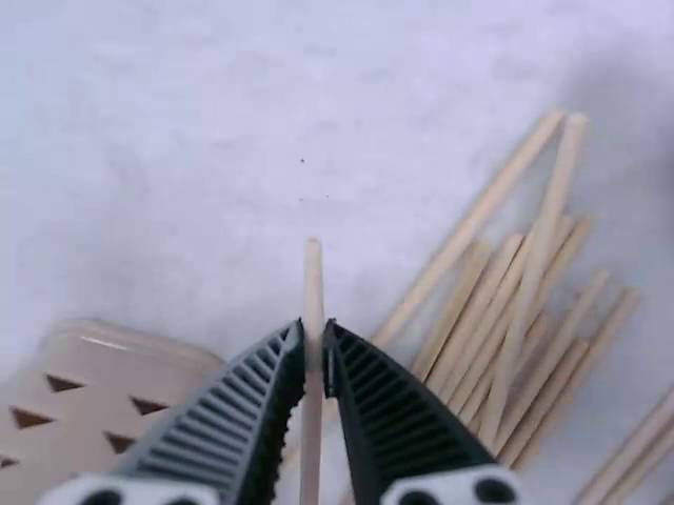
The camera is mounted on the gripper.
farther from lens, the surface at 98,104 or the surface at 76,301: the surface at 76,301
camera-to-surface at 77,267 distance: 16.3 cm
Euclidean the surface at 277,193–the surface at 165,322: 6.4 cm
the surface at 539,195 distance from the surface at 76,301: 16.0 cm
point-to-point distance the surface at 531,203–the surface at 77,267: 15.2 cm
